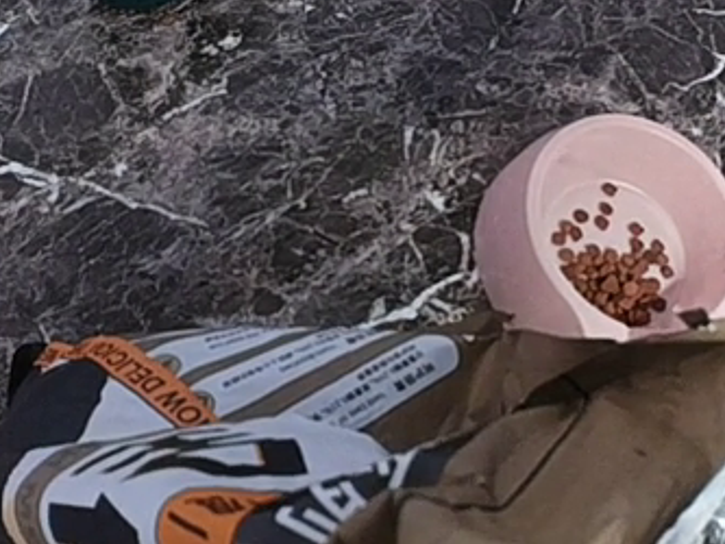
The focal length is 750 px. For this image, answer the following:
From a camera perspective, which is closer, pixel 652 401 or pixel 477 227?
pixel 652 401

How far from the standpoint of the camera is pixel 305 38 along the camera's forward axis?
0.458 meters

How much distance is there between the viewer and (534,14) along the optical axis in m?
0.488

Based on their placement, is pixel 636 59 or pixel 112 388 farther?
pixel 636 59

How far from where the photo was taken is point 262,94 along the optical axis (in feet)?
1.442

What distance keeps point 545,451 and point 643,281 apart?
1.142 feet

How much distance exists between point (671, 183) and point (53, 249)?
1.178ft

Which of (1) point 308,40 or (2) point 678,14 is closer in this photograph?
(1) point 308,40

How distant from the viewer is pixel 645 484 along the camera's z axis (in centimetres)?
8.3

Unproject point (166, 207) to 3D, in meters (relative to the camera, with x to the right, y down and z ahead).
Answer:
(-0.110, -0.035, 0.408)

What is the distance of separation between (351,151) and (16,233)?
20.0 centimetres

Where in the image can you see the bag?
(275, 538)

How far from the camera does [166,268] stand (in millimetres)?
397

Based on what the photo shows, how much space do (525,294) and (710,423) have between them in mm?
287

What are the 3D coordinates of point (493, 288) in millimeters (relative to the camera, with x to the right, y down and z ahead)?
(71, 9, 404)

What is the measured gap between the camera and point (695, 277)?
41.0cm

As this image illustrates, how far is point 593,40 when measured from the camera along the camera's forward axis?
486mm

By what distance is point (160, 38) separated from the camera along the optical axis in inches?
17.54
